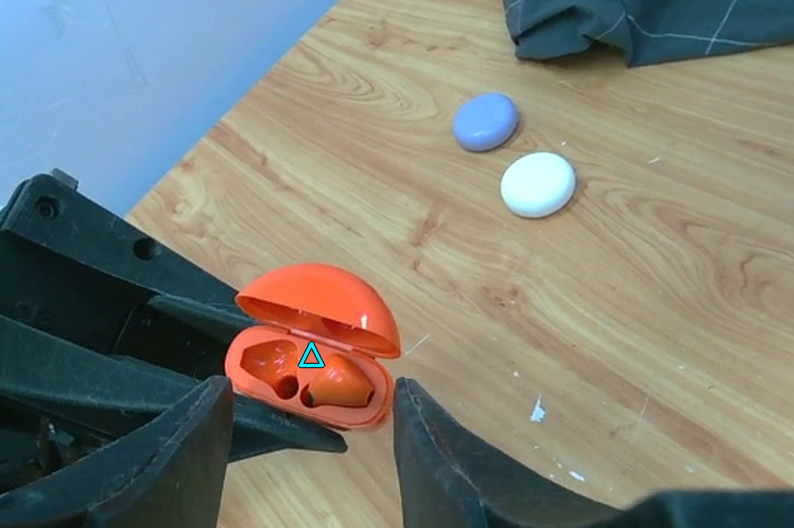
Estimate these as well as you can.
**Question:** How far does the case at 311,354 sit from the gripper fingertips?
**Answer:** The case at 311,354 is 1.5 cm away.

